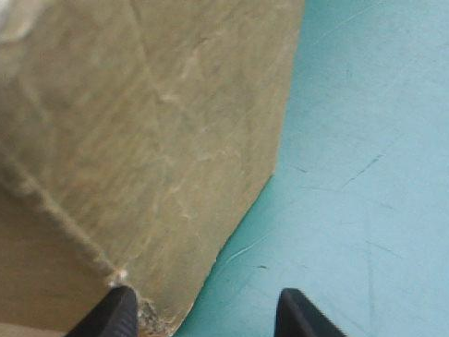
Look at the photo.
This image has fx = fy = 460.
Along the gripper's forward direction, how far do the fingertips have left to the teal-green cover located at column 386, row 166? I need it in millimeters. Leave out the unit.
Answer:
121
Within 40 mm, is the end effector aimed at the teal-green cover located at column 386, row 166? Answer yes or no.
Answer:
no
